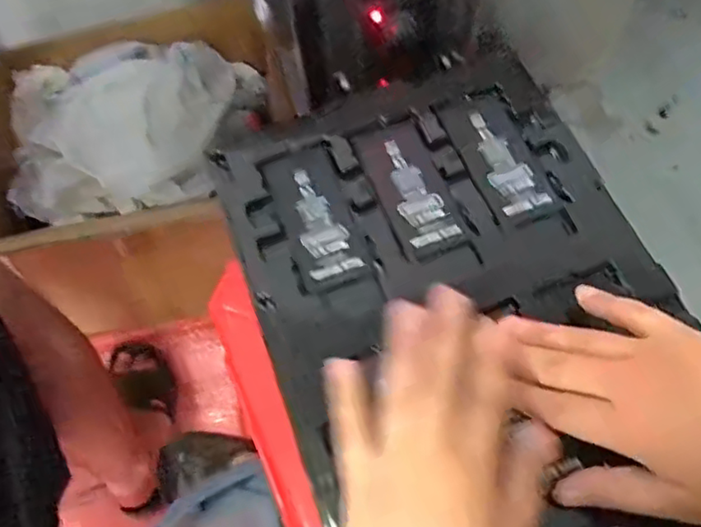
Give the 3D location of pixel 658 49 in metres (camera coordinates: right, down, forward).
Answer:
(0.587, -0.407, 1.229)

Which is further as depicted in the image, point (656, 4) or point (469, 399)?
point (656, 4)

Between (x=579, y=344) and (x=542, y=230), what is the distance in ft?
0.304

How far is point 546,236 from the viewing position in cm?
39.1

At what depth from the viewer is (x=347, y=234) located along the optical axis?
397 millimetres

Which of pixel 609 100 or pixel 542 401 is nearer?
pixel 542 401

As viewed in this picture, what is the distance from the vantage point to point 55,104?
0.859 meters

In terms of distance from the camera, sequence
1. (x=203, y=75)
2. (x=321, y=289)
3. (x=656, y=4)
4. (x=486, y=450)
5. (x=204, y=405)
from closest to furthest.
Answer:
(x=486, y=450) → (x=321, y=289) → (x=203, y=75) → (x=204, y=405) → (x=656, y=4)

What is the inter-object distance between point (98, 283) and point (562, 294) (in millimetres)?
799

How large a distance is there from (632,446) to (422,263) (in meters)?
0.152

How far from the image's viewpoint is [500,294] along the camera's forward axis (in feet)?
1.215

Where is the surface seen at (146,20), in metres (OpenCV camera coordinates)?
(-0.295, -0.351, 0.934)

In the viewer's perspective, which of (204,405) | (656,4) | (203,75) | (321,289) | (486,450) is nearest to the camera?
(486,450)

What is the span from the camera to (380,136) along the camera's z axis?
0.426 metres

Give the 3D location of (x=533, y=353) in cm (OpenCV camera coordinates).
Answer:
(9.4, 4.6, 33.1)

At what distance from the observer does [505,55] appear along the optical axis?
0.444 meters

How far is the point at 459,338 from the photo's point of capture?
1.069 feet

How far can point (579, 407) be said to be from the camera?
0.303 m

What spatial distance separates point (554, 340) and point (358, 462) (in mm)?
118

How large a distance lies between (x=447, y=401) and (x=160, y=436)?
0.750 metres

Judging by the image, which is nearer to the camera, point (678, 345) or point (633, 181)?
point (678, 345)

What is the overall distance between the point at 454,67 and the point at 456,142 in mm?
63

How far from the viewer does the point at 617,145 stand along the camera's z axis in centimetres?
123.6
